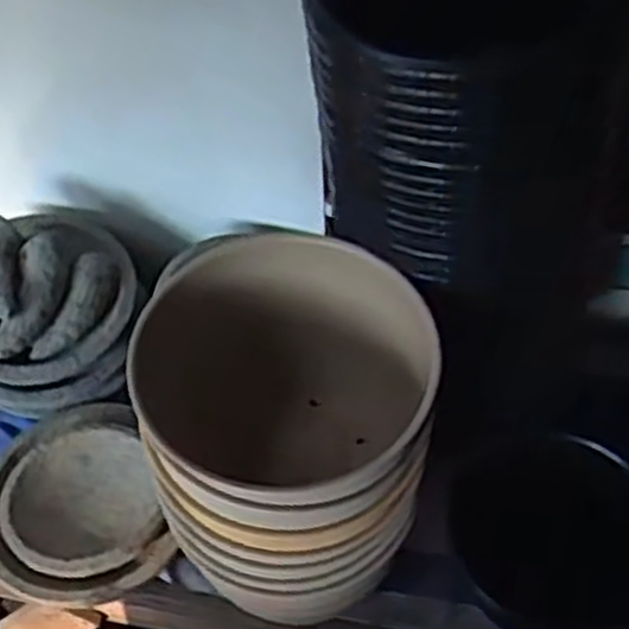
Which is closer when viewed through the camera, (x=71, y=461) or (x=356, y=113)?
(x=356, y=113)

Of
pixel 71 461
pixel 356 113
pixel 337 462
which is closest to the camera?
pixel 356 113

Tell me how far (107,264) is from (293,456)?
0.345 metres

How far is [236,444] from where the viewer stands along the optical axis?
0.887m

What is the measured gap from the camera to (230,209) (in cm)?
127.1

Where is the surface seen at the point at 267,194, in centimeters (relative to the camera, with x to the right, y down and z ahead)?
(-6.4, -16.4, 126.4)

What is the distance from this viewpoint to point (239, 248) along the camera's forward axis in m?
0.789

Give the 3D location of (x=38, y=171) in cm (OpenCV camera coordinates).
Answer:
(-35.2, -18.2, 116.4)

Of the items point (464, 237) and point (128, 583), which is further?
point (128, 583)

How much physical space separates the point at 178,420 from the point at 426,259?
0.288 meters

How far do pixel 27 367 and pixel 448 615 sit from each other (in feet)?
1.699

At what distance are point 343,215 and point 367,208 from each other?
1.71 inches

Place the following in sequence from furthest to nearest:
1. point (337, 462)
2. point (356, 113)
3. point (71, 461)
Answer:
point (71, 461) → point (337, 462) → point (356, 113)

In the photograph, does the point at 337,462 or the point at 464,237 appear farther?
the point at 337,462

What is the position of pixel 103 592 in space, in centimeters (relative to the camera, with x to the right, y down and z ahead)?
(-21.2, 28.0, 94.3)

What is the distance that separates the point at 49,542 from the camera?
0.949 metres

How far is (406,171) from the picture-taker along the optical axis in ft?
2.230

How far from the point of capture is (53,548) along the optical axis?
942 millimetres

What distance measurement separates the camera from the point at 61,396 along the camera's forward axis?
1.060 m

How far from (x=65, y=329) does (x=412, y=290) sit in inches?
17.74

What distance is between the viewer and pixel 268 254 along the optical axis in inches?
31.29

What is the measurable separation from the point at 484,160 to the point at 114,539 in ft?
1.835

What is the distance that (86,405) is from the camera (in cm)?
107.6
